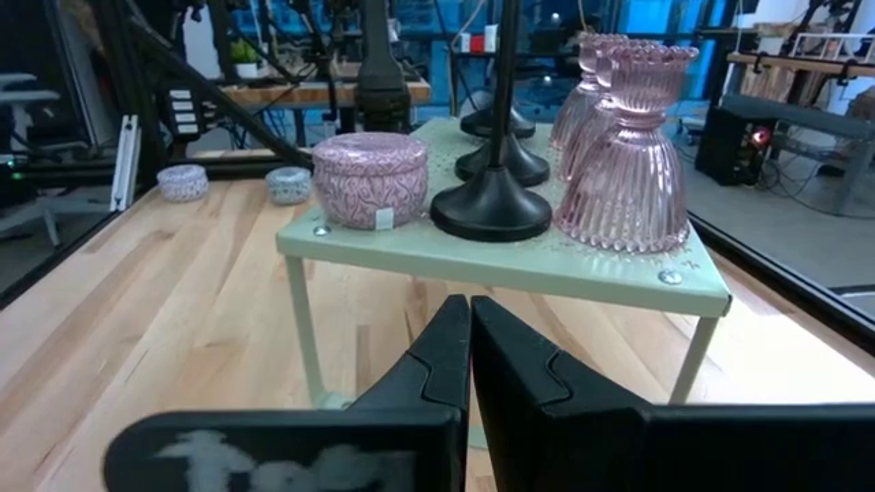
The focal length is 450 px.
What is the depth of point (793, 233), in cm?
245.7
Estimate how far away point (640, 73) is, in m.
0.20
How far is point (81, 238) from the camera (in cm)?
52.8
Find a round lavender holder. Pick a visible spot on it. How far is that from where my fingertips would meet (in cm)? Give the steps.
Where the fingertips would meet: at (480, 322), depth ≈ 10.9 cm
Round lavender holder: at (372, 171), depth ≈ 21.7 cm
Forward = object depth - fingertip depth = 21.7 - 10.9 = 10.8 cm
Right of the fingertips ≈ -4.2 cm
Down from the fingertips ≈ -5.5 cm
Straight-line distance = √(forward² + right² + down²) = √(10.8² + (-4.2)² + (-5.5)²) = 12.8 cm
